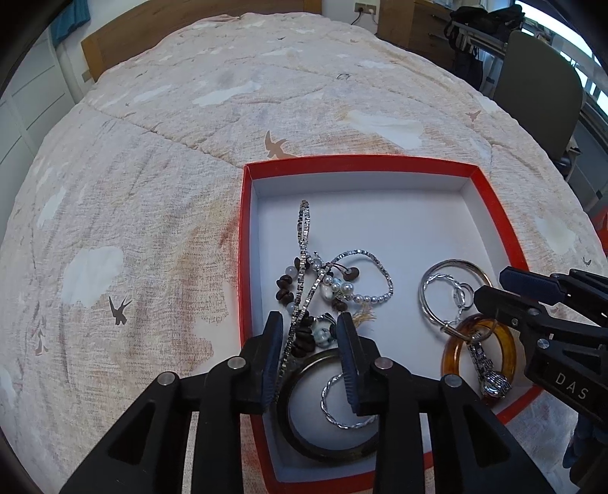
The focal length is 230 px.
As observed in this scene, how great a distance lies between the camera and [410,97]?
0.289 metres

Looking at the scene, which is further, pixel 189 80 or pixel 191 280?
pixel 189 80

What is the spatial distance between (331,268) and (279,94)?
11.50 inches

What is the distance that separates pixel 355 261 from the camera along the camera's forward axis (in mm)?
160

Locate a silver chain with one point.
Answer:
(304, 274)

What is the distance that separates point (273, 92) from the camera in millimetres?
294

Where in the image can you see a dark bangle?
(330, 448)

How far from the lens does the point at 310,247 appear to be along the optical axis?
163 millimetres

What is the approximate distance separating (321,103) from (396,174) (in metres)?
0.186

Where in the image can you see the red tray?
(380, 163)

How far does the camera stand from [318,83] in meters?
0.316

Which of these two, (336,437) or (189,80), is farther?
(189,80)

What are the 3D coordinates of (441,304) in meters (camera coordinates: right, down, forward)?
(0.095, 0.033, 0.148)

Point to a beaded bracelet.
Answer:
(300, 338)

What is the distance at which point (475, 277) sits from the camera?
15.7cm

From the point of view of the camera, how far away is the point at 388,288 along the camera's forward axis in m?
0.153

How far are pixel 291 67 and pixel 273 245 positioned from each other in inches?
17.31

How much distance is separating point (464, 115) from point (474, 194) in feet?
0.750

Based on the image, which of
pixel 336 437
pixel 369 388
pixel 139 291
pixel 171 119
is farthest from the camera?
pixel 171 119

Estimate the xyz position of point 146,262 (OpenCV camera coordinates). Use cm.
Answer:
(-13.1, 0.2, 15.5)

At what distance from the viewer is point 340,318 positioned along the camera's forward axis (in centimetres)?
11.3
